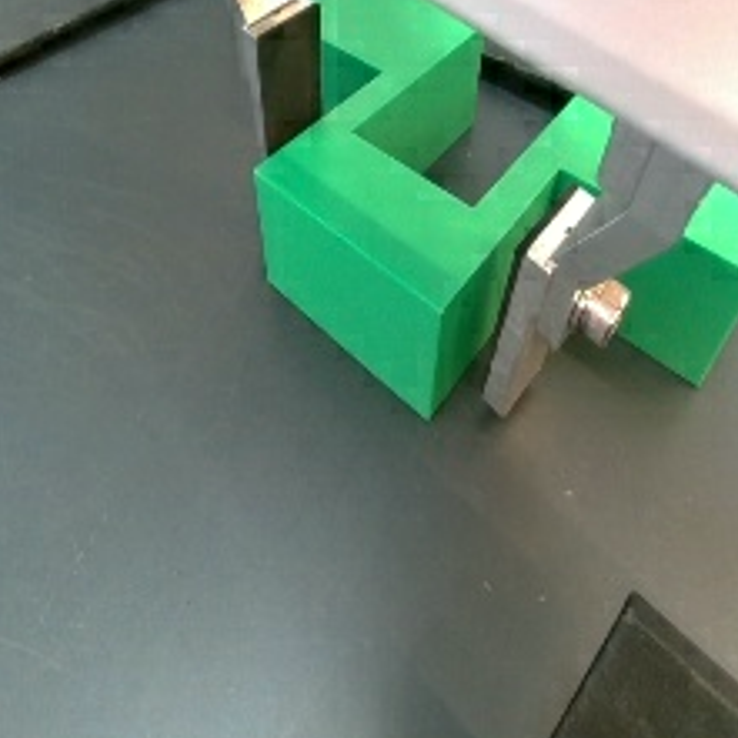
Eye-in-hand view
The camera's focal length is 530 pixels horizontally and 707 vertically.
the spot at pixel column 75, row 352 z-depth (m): 0.145
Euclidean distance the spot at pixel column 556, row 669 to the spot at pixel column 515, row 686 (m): 0.009
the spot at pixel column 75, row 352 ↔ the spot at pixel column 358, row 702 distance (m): 0.106
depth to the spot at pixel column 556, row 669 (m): 0.106
